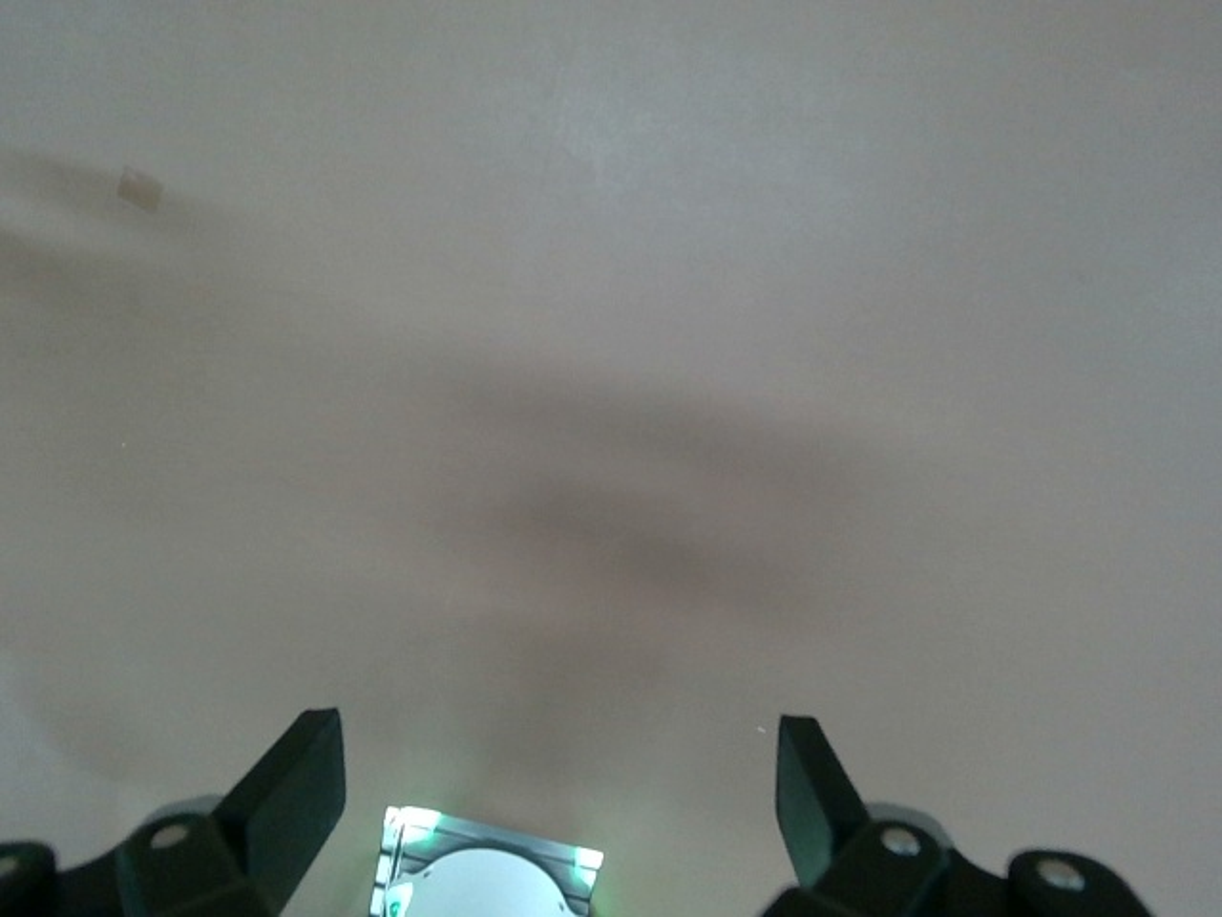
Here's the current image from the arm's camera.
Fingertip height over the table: 39 centimeters
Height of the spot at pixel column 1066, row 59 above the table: 0 centimeters
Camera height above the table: 53 centimeters
